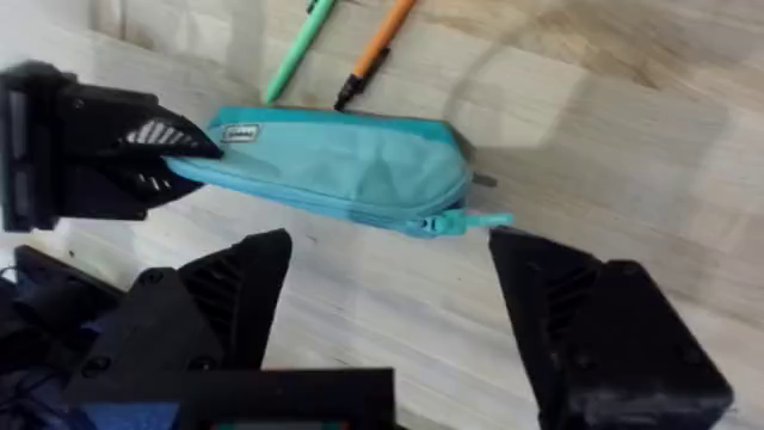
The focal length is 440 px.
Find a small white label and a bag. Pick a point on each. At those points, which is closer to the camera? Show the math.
Small white label: pixel (240, 133), depth ≈ 34.7 cm
Bag: pixel (373, 171), depth ≈ 29.8 cm
Depths: 29.8 < 34.7
Answer: bag
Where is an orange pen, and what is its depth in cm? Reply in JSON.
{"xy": [375, 54], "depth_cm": 33.7}
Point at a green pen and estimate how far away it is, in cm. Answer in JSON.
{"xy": [306, 34], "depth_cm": 34.8}
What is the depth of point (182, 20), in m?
0.387
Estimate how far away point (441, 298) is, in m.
0.395
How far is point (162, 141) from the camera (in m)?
0.296
